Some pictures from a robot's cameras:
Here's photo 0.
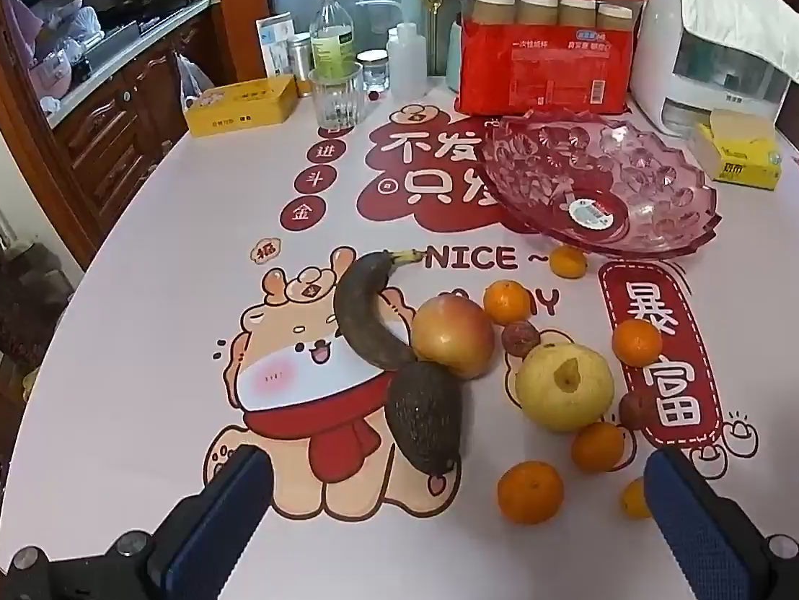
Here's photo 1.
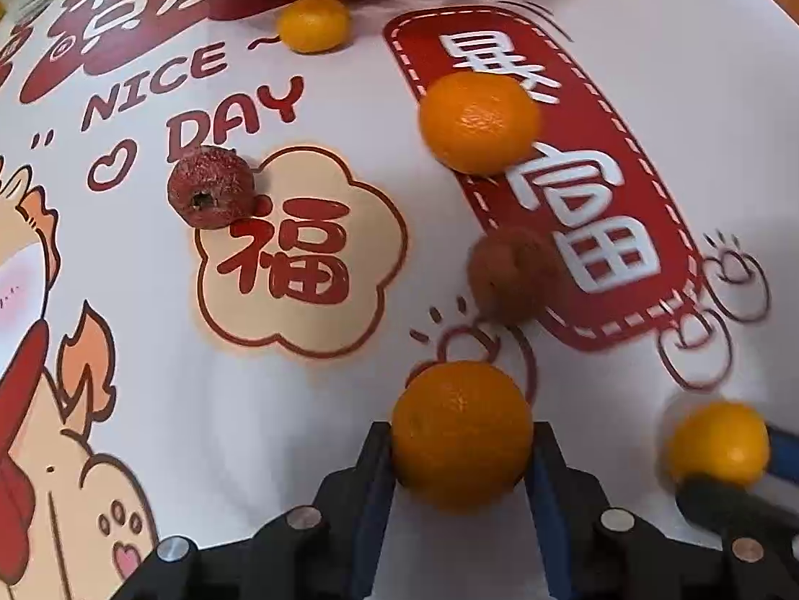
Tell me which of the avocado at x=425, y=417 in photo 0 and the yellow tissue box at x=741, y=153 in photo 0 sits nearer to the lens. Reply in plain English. The avocado at x=425, y=417 in photo 0 and the yellow tissue box at x=741, y=153 in photo 0 differ in depth, and the closer of them is the avocado.
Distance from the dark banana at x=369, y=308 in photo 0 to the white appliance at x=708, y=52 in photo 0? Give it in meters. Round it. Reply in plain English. As the crow flies, the white appliance at x=708, y=52 in photo 0 to the dark banana at x=369, y=308 in photo 0 is 0.61 meters.
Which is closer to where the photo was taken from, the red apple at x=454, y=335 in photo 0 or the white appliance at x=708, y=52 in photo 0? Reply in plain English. Out of the red apple at x=454, y=335 in photo 0 and the white appliance at x=708, y=52 in photo 0, closest to the camera is the red apple.
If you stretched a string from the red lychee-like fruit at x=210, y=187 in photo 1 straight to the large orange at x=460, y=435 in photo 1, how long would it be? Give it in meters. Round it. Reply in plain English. distance from the red lychee-like fruit at x=210, y=187 in photo 1 to the large orange at x=460, y=435 in photo 1 is roughly 0.11 meters
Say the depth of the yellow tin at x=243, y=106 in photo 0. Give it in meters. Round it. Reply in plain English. The yellow tin at x=243, y=106 in photo 0 is at a depth of 0.58 meters.
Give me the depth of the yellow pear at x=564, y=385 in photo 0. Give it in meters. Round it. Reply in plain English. Along the camera's viewing axis, the yellow pear at x=564, y=385 in photo 0 is 0.30 meters out.
